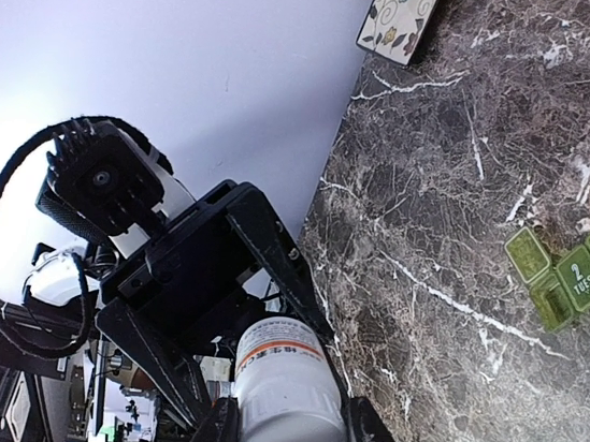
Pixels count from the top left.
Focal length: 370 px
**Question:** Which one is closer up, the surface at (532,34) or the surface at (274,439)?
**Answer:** the surface at (274,439)

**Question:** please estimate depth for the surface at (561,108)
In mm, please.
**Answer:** 246 mm

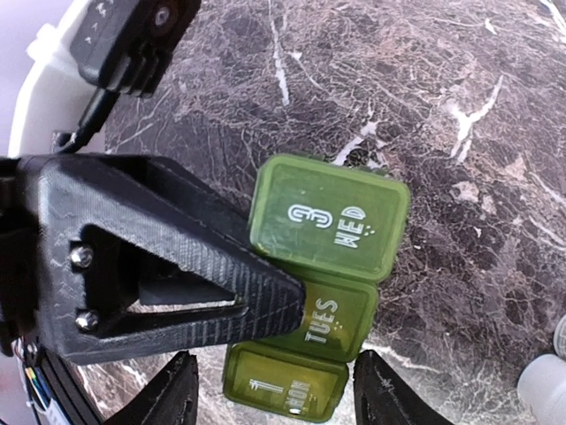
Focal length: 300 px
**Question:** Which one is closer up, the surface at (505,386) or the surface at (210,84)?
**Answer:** the surface at (505,386)

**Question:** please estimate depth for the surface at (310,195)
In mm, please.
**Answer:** 79 mm

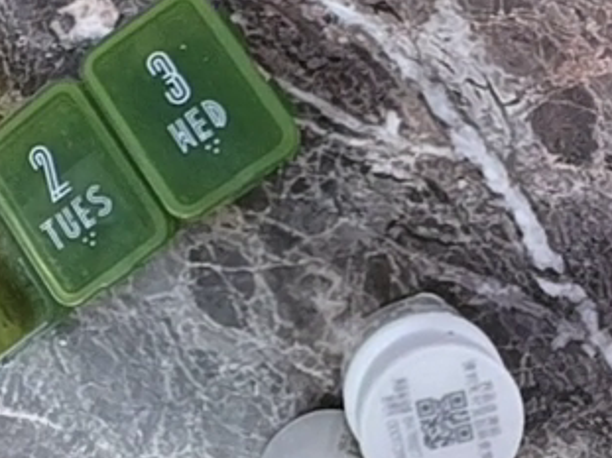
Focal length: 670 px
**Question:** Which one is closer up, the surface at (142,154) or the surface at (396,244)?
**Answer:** the surface at (142,154)

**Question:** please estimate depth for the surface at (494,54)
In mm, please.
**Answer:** 142 mm

